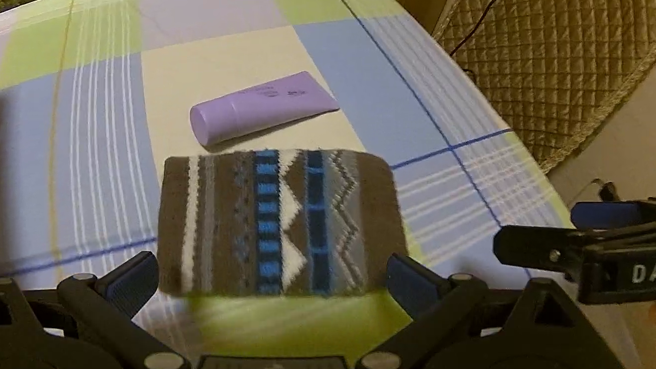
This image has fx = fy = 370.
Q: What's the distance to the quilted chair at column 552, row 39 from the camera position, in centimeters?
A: Somewhere near 52.5 cm.
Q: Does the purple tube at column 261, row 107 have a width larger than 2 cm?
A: Yes
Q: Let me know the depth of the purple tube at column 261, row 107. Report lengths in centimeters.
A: Estimated at 24.8 cm.
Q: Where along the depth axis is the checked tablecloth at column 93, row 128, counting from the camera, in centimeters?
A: The checked tablecloth at column 93, row 128 sits about 24.9 cm away.
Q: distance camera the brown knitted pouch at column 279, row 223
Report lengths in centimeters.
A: It's roughly 20.2 cm from the lens.
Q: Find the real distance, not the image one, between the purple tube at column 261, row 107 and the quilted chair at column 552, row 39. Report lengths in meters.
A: 0.634 m
